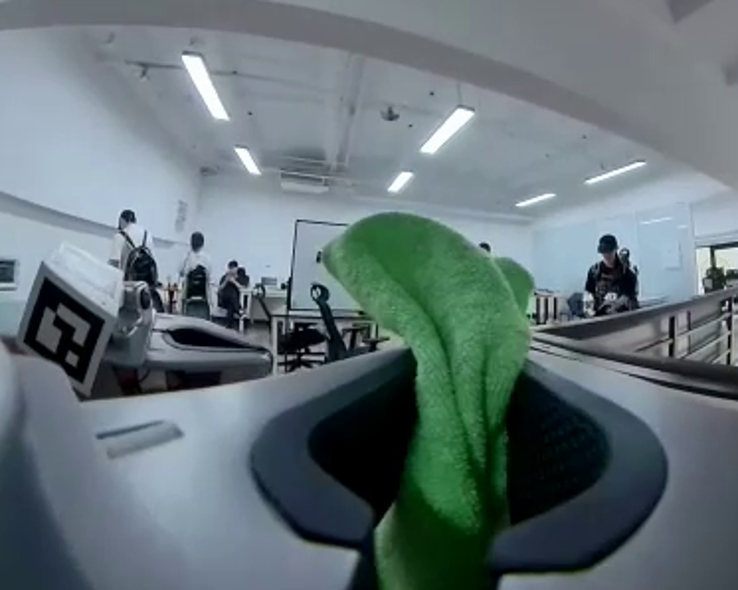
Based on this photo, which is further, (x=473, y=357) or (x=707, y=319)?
(x=707, y=319)

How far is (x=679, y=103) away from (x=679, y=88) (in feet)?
0.686

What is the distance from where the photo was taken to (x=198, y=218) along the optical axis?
5467mm

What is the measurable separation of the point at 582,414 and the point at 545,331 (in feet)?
4.037

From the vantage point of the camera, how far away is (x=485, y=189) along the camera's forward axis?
5171 mm

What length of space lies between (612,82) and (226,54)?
12.011 ft

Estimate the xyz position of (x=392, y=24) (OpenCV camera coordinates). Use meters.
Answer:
(0.015, -0.972, 0.825)

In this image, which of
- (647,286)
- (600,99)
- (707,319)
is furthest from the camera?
(647,286)

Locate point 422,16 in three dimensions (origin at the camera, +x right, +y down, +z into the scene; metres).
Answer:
(0.129, -1.059, 0.831)

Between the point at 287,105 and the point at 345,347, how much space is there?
312.9 cm

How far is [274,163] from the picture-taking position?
5.310 m

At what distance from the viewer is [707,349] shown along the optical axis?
1.558 metres

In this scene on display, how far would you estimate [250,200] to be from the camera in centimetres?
557.6

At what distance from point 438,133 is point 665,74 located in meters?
2.331

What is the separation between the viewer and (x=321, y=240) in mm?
3062

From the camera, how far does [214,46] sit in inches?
97.64

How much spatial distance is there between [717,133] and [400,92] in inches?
143.46

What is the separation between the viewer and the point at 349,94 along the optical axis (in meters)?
3.179

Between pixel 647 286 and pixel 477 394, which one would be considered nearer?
pixel 477 394

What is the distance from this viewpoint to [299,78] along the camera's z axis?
2.961m

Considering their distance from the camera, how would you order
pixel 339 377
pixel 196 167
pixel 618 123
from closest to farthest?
pixel 339 377
pixel 618 123
pixel 196 167

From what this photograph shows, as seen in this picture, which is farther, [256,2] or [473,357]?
[256,2]

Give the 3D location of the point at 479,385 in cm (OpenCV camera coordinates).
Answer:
(3.1, 2.8, 8.7)
